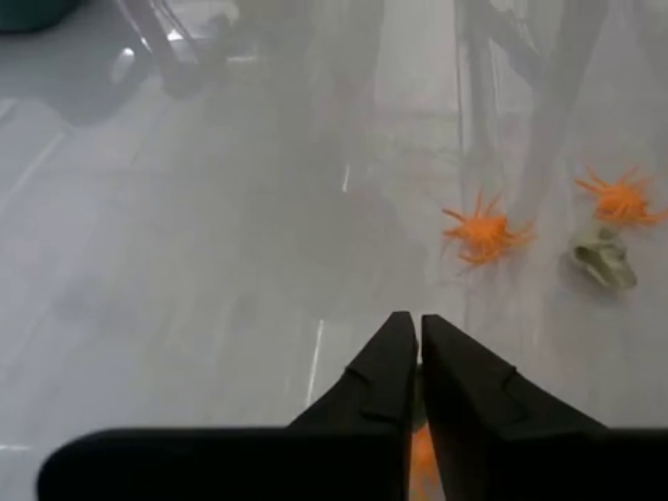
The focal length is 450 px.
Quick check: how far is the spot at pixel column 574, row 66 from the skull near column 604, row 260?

Best guess: 0.126 m.

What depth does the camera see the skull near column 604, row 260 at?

I'd say 0.135 m.

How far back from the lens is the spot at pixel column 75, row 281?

Roughly 0.170 m.

